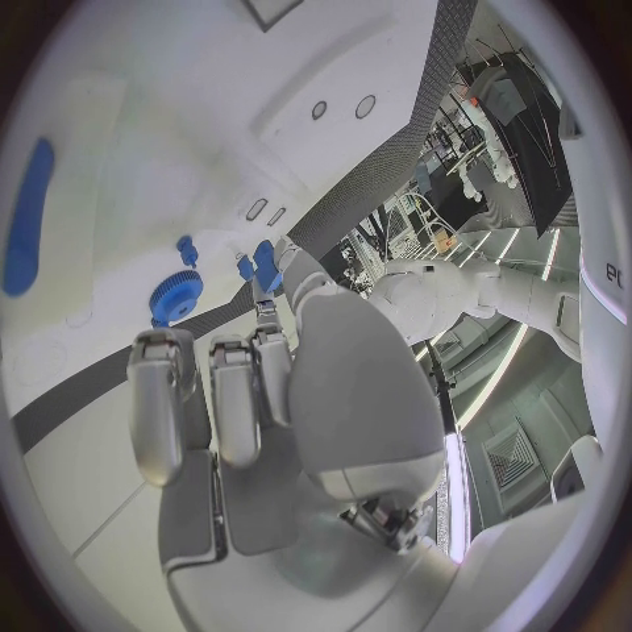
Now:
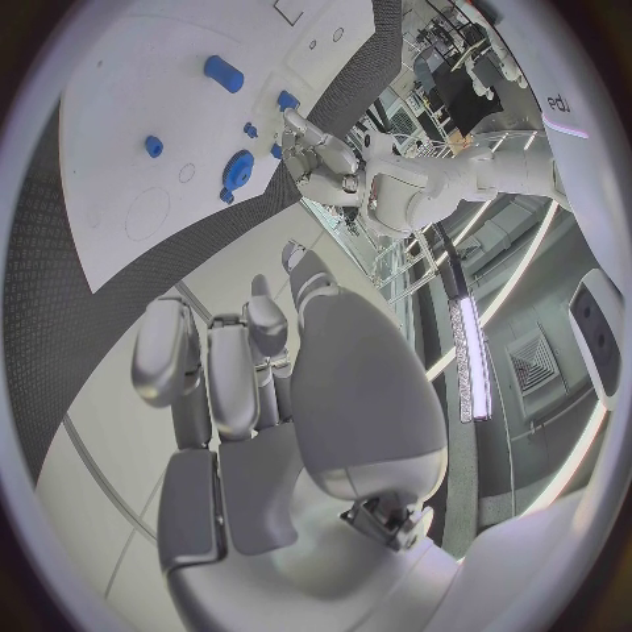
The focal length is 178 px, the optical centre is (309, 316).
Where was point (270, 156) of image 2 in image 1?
[235, 270]
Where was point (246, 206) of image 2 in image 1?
[203, 317]
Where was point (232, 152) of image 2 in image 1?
[161, 277]
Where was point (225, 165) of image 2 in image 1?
[152, 292]
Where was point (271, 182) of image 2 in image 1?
[240, 292]
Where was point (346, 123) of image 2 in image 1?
[344, 227]
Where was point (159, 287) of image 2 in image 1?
[82, 402]
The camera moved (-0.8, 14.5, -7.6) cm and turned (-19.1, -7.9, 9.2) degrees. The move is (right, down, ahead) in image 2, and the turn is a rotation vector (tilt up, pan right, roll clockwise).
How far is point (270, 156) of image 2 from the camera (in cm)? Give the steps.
Same point in image 1: (235, 270)
Lens distortion: too large to triangulate
Depth ≈ 29.8 cm
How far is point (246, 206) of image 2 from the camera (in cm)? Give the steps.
Same point in image 1: (203, 317)
Lens distortion: too large to triangulate
Depth ≈ 39.2 cm
